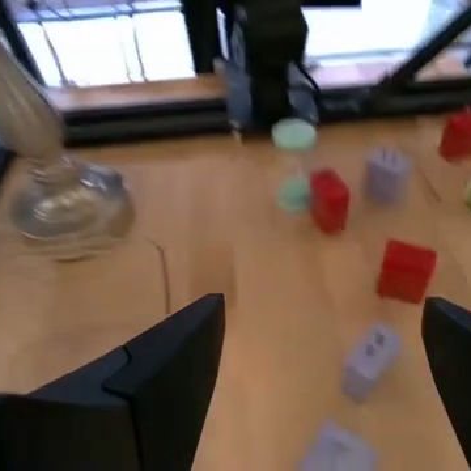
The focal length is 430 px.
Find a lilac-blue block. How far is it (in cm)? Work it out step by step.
Location: (387, 164)
Edge pixels: (385, 203), (389, 150)
Span in the image = √((389 - 385)² + (203 - 150)²) = 53 px
True span ≈ 6.2 cm
Distance = focal length × true span / span in the image = 430 × 6.2 / 53 = 50.3 cm
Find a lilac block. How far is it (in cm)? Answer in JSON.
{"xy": [373, 355], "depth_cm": 32.8}
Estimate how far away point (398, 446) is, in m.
0.328
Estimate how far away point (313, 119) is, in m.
0.597
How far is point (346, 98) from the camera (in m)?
0.623
